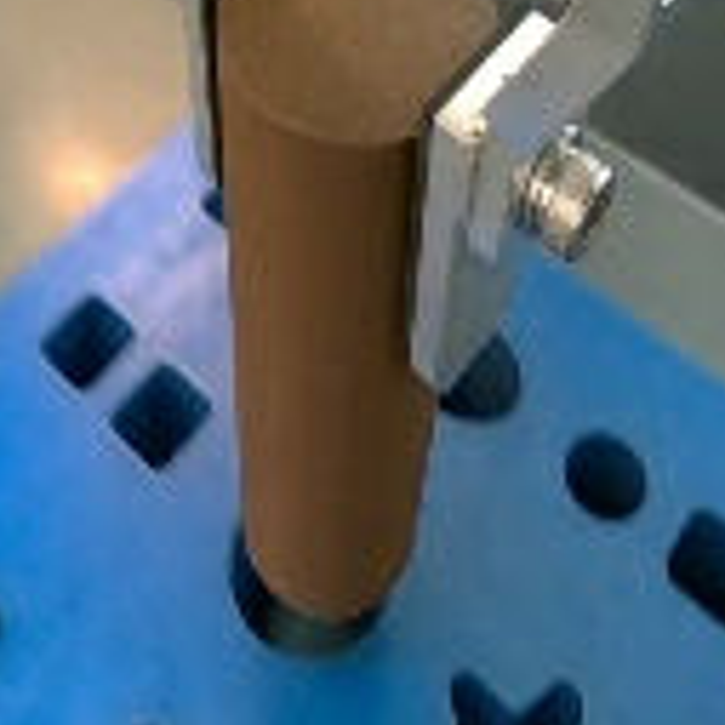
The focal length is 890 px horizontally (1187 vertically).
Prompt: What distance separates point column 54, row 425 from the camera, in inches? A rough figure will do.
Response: Point column 54, row 425 sits about 10 inches away.

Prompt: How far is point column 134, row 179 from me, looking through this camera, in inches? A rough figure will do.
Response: I'd estimate 12 inches.

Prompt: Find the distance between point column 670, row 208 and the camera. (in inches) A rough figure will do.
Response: I'd estimate 15 inches.

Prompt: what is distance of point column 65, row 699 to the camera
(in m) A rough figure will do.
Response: It's roughly 0.21 meters from the lens.

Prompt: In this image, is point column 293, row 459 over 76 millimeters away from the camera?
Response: Yes

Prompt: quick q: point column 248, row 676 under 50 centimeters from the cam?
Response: Yes

